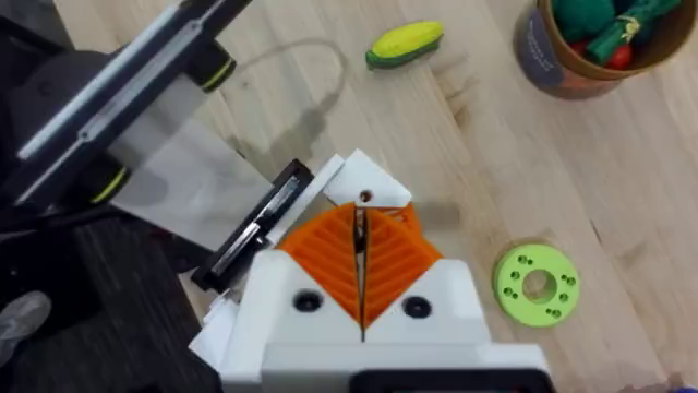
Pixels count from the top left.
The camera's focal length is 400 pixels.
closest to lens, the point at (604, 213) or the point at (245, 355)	point at (245, 355)
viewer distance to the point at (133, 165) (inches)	7
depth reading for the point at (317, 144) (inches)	18
